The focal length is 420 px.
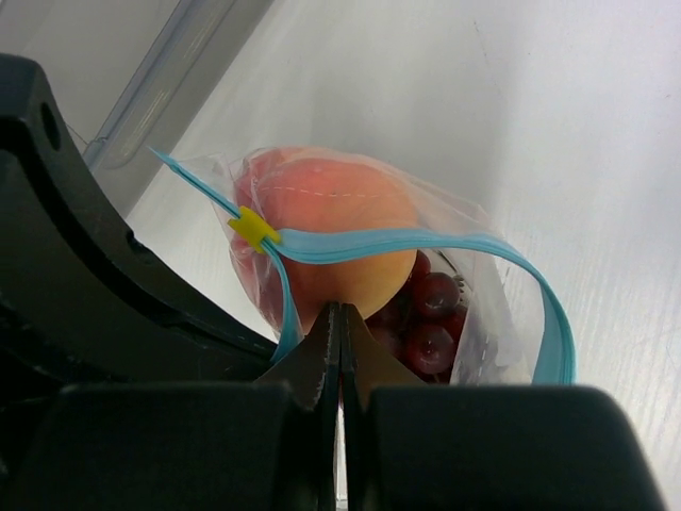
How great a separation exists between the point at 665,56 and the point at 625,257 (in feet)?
0.36

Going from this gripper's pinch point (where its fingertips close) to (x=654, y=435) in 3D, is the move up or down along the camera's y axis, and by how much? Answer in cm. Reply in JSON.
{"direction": "down", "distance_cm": 8.1}

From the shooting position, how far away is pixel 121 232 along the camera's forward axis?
0.294 feet

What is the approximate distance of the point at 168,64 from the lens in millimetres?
305

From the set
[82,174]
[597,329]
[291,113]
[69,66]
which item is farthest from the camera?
[69,66]

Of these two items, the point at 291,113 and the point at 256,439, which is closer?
the point at 256,439

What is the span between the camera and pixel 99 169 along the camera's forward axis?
1.074 ft

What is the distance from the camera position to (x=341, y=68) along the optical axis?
271 mm

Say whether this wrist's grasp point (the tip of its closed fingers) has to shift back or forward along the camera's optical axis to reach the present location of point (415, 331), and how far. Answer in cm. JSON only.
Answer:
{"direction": "forward", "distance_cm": 3.3}

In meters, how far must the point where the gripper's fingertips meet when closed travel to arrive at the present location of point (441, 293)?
0.06

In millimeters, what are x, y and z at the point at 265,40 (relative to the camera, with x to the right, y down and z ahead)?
(-54, -150, 284)

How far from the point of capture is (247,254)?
0.15 metres

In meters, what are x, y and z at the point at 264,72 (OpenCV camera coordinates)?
(-0.055, -0.129, 0.285)

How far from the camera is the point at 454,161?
255mm

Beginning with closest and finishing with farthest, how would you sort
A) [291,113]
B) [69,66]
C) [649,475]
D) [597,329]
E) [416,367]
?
[649,475]
[416,367]
[597,329]
[291,113]
[69,66]

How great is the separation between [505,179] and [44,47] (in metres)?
0.37

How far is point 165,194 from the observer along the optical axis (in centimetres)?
31.2

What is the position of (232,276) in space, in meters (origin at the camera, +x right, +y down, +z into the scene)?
(-0.081, 0.012, 0.301)

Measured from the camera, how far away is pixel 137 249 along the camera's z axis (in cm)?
9.3

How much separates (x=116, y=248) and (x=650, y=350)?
0.27 meters

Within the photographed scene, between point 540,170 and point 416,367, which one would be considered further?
point 540,170

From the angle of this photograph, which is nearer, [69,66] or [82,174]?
[82,174]

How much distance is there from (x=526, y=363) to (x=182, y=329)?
221 mm

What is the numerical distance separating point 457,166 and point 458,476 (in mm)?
244

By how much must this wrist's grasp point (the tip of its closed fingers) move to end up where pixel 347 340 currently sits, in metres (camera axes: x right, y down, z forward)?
(0.002, 0.001, -0.041)

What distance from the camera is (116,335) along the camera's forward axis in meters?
0.07
